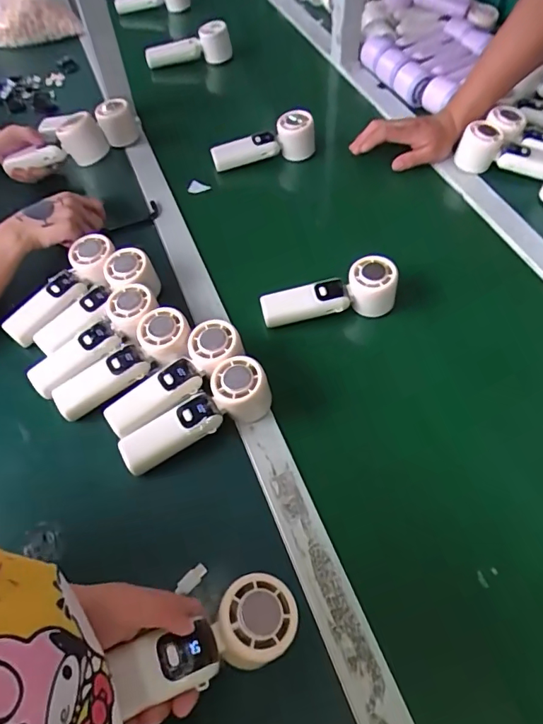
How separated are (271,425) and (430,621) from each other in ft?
1.225

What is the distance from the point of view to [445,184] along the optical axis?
30.95 inches

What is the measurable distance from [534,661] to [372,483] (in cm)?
28.3

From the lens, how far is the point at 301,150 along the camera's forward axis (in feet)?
2.582

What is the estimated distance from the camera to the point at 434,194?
0.815 metres

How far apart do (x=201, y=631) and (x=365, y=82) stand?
3.183 ft

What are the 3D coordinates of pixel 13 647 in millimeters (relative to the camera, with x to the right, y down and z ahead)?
(-117, 130, 220)

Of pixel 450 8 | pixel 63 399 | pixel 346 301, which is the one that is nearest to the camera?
pixel 63 399

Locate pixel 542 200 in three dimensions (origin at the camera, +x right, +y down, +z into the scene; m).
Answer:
(0.394, -0.235, 0.703)

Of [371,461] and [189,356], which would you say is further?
[371,461]

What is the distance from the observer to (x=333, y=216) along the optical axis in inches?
41.41

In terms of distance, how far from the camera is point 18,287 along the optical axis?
0.610m

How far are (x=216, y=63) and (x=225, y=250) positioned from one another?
0.391 m

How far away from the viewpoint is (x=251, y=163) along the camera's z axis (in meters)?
0.795

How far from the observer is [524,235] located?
2.213 feet

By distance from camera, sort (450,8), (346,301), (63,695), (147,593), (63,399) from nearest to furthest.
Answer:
1. (63,695)
2. (147,593)
3. (63,399)
4. (346,301)
5. (450,8)

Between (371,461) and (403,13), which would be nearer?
(371,461)

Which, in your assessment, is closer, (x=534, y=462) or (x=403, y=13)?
(x=534, y=462)

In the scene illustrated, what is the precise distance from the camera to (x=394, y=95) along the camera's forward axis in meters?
0.878

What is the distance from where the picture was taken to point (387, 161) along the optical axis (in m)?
0.770

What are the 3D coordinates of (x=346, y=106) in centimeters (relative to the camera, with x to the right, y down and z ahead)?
(15.4, -52.7, 99.8)

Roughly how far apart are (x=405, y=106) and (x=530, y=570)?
783 millimetres

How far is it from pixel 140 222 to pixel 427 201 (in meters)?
0.482
